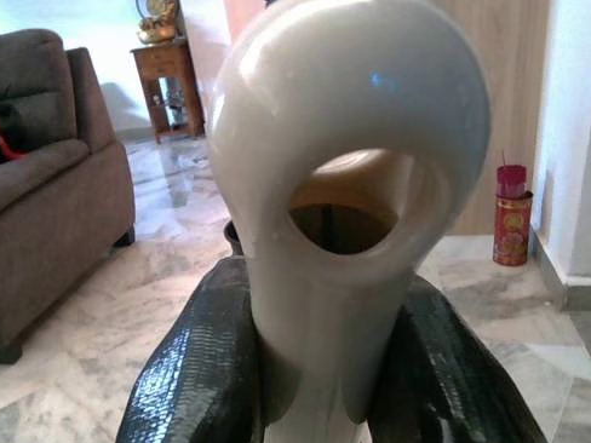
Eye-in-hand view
**Question:** Work out how far the surface at (x=319, y=316) is from the camera's viewpoint. Use cm. Number only.
**Answer:** 6.4

**Question:** Work out how far the surface at (x=51, y=423) is from the camera's viewpoint. Use cm. Number only.
**Answer:** 119.5

**Question:** Work out how far the surface at (x=279, y=415) is from the camera's viewpoint. Use cm. Number only.
**Answer:** 7.6

